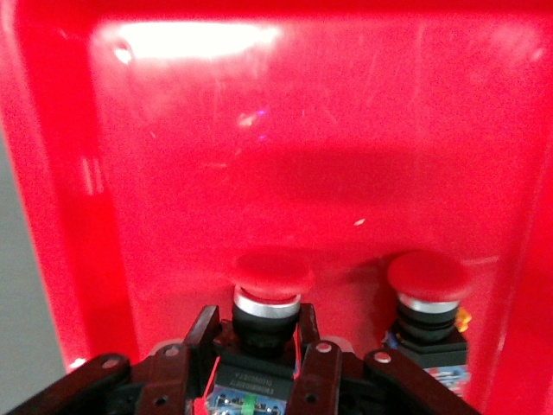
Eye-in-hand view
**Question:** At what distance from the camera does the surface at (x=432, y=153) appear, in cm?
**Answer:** It's roughly 16 cm from the lens.

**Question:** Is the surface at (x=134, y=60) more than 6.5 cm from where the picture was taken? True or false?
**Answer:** true

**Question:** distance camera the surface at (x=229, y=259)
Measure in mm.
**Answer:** About 180 mm from the camera.

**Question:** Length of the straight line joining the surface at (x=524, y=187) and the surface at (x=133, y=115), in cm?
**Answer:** About 20 cm.

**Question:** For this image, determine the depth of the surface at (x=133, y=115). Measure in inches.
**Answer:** The camera is 6 in from the surface at (x=133, y=115).

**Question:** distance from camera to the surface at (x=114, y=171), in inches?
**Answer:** Estimated at 6 in.

